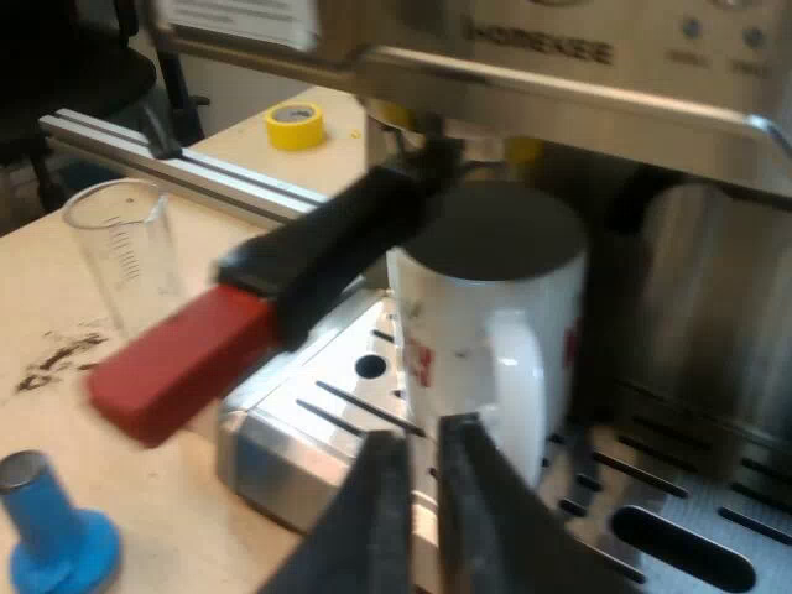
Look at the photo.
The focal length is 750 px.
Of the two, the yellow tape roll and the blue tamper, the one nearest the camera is the blue tamper.
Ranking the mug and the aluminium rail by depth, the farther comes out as the aluminium rail.
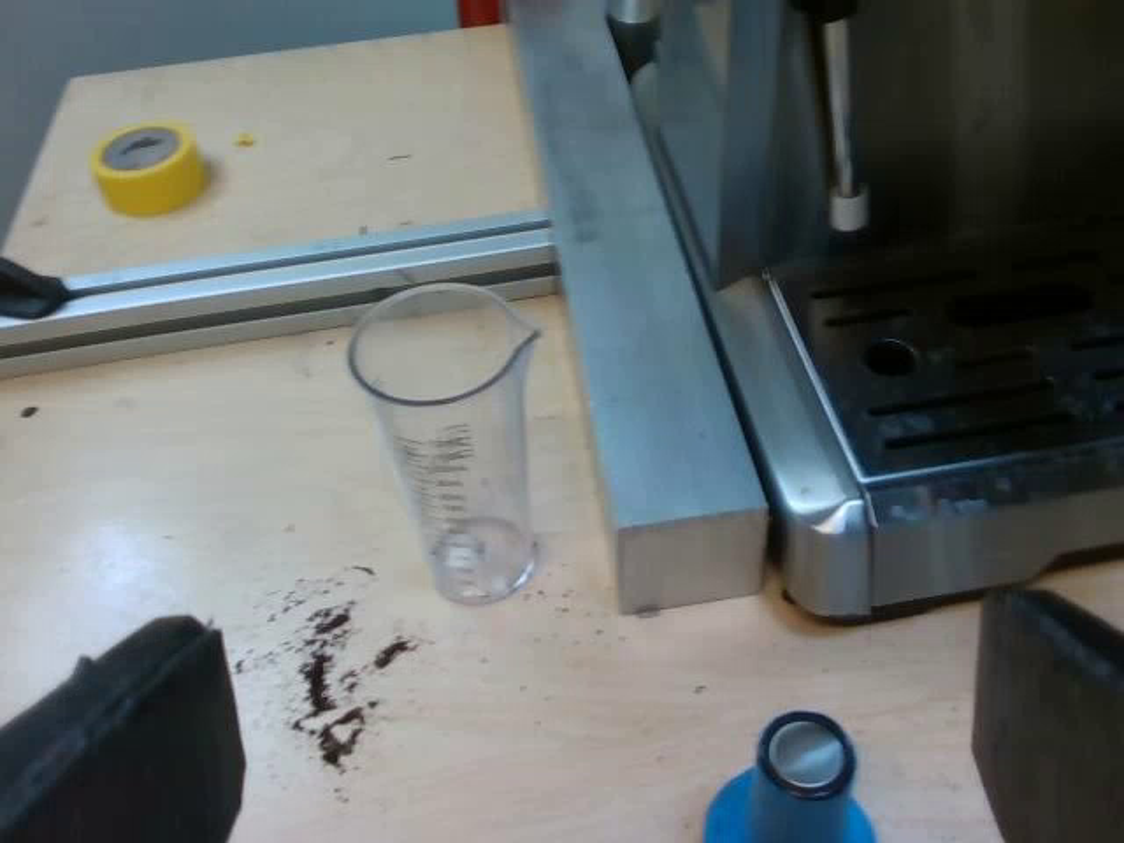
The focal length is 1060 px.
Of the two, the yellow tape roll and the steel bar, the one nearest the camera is the steel bar.
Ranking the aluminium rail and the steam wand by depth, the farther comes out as the aluminium rail.
